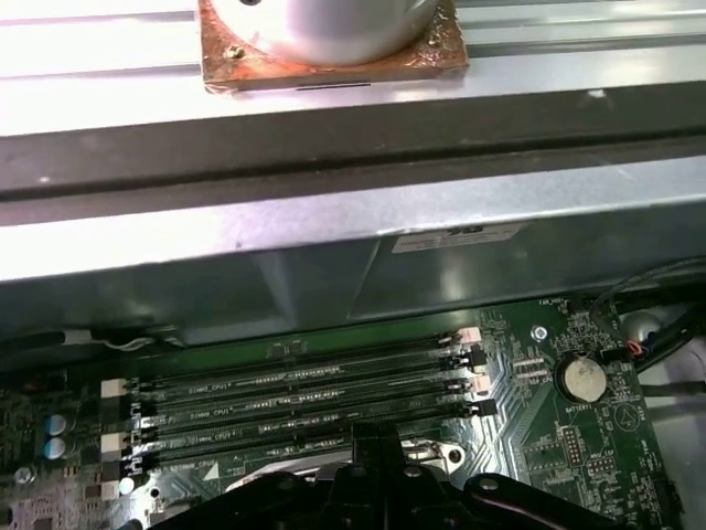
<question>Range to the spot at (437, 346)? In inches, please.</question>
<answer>7.9 in.</answer>
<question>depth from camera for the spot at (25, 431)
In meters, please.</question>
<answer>0.179 m.</answer>
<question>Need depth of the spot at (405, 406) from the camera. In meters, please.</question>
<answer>0.193 m.</answer>
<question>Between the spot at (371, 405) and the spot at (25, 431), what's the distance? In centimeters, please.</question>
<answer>14.4 cm.</answer>
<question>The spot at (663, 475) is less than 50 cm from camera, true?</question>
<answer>Yes.</answer>
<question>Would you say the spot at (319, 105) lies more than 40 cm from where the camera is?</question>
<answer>No.</answer>
